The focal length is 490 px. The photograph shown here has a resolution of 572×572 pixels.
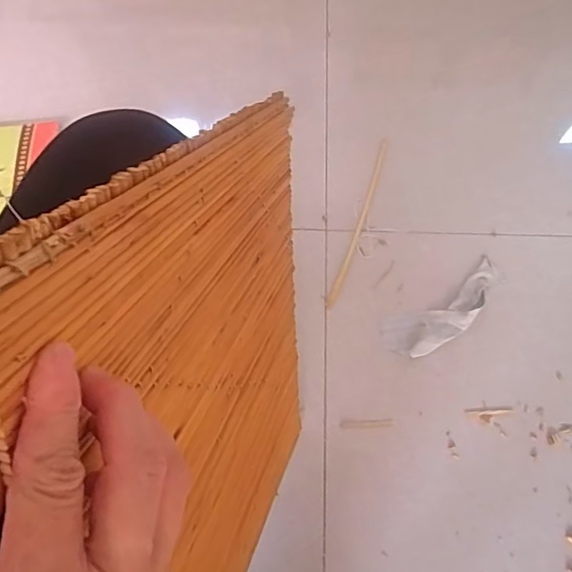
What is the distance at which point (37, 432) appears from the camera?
0.491 ft

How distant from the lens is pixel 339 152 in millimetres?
842

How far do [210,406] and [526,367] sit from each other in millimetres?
518

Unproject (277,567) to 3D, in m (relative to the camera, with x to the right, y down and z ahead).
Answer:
(-0.010, 0.341, 0.592)

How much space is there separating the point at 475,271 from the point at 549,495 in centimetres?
31.2

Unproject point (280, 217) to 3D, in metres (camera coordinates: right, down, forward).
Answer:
(-0.006, -0.068, 0.485)

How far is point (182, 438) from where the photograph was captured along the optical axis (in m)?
0.299

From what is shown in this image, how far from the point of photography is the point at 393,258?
2.464ft

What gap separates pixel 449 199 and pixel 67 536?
2.528 feet

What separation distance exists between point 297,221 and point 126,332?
58.3 centimetres

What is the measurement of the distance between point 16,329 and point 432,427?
0.602 meters

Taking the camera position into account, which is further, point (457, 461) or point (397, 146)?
point (397, 146)

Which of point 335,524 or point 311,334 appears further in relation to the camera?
point 311,334

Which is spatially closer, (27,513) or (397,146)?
(27,513)

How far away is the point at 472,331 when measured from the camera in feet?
2.305

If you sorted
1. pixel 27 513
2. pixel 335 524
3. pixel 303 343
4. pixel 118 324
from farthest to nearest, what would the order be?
pixel 303 343 → pixel 335 524 → pixel 118 324 → pixel 27 513

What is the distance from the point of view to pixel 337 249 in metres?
0.762

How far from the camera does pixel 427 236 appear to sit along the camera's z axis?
766mm

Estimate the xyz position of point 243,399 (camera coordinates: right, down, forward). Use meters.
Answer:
(-0.037, 0.099, 0.425)

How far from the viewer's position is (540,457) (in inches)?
24.91

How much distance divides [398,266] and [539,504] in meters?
0.362

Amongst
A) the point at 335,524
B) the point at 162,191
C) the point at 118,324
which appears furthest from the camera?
the point at 335,524

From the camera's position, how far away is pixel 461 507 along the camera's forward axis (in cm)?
61.0
